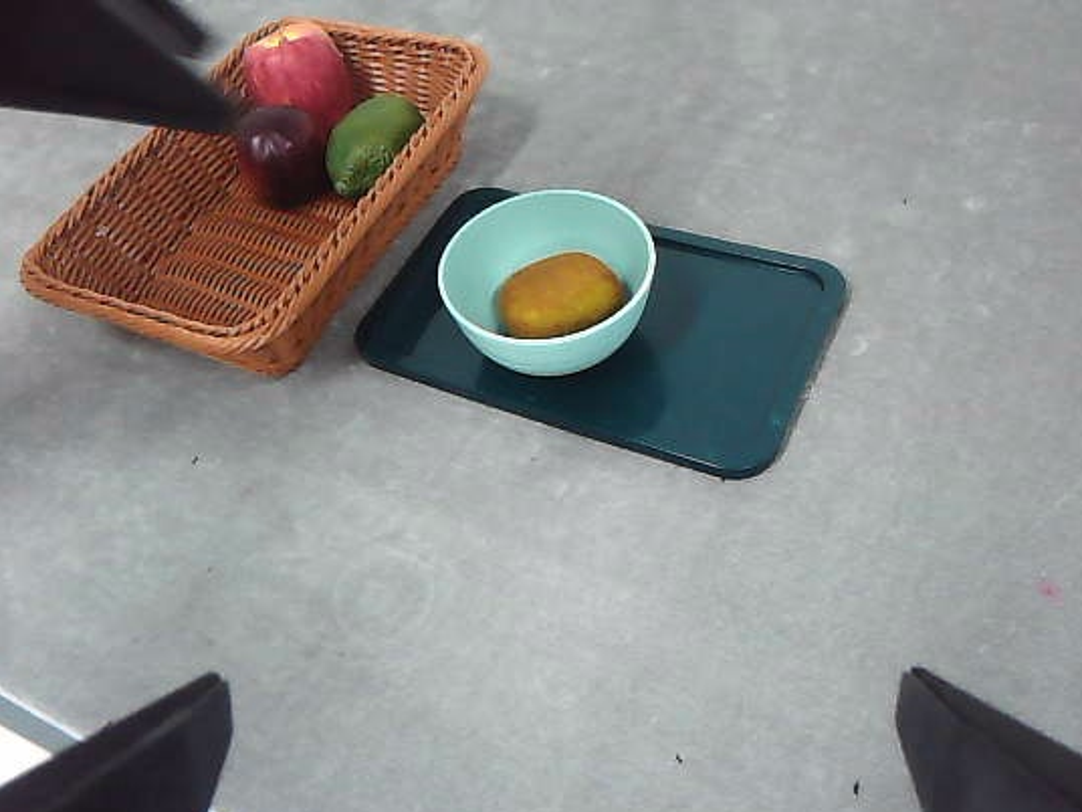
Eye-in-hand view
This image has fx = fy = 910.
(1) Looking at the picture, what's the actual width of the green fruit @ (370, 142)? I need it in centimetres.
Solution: Around 4.4 centimetres, I'd say.
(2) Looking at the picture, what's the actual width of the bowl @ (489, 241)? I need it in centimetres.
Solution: Around 12.0 centimetres, I'd say.
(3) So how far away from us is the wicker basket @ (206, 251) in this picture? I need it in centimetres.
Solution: Somewhere near 61.6 centimetres.
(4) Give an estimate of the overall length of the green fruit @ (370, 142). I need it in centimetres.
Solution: 7.4 centimetres or so.
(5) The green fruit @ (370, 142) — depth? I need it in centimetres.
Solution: Estimated at 58.0 centimetres.
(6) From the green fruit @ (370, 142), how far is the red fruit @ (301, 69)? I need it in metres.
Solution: roughly 0.086 metres
